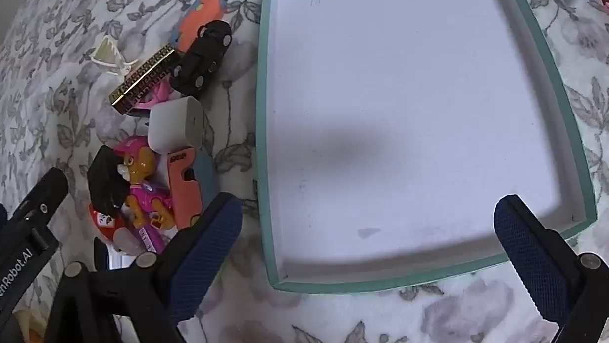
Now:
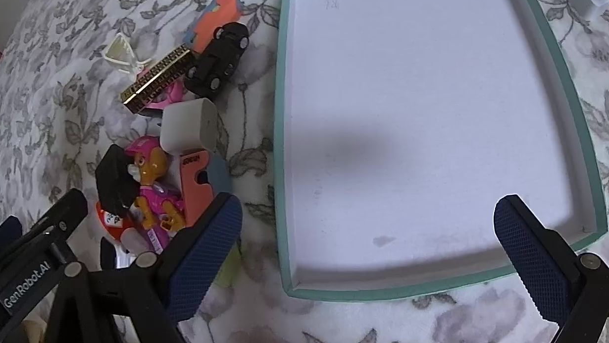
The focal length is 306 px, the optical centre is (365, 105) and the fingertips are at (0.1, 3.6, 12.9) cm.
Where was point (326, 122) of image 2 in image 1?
[309, 116]
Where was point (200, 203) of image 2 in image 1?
[189, 200]
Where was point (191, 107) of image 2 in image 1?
[177, 105]
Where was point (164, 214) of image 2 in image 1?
[154, 213]
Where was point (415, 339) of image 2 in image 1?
[403, 331]
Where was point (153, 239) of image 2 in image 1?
[144, 238]
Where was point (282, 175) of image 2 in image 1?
[265, 169]
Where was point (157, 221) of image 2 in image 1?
[147, 220]
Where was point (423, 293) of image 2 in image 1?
[409, 284]
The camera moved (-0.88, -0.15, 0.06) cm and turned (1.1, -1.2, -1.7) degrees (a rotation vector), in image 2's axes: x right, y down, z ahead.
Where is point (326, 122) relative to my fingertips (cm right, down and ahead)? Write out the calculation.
In image 1: (309, 116)
Lens distortion: small
Without the rotation = (309, 116) rotated by (-1.1, 1.2, 1.7) degrees = (315, 120)
Disparity in x = 315 - 326 = -11 px
Pixels from centre = 315 - 365 = -50 px
Depth = (focal length * move right - pixels from centre * move ahead) / disparity = (306 * (-0.88) - (-50) * 0.06) / (-11) = (-269.28 - (-3)) / (-11) = -266.28 / (-11) = 24.2 cm
Right of the camera = (x - centre x) * depth / focal length = (326 - 365) * 24.2 / 306 = -3.1 cm
Down from the camera = (y - centre y) * depth / focal length = (122 - 105) * 24.2 / 306 = 1.3 cm
Offset = (right, down, depth) - fingertips = (-3.1, 1.3, 24.2) - (0.1, 3.6, 12.9) = (-3.2, -2.3, 11.3) cm
Would closing now pinch that exact spot? no
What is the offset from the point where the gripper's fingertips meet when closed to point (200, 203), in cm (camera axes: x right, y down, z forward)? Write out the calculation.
In image 1: (189, 200)
Lens distortion: too large to triangulate
Estimated depth: about 19.3 cm
Right of the camera: about -12.1 cm
Down from the camera: about 7.1 cm
Offset = (right, down, depth) - fingertips = (-12.1, 7.1, 19.3) - (0.1, 3.6, 12.9) = (-12.2, 3.5, 6.4) cm
Would closing now pinch that exact spot? no
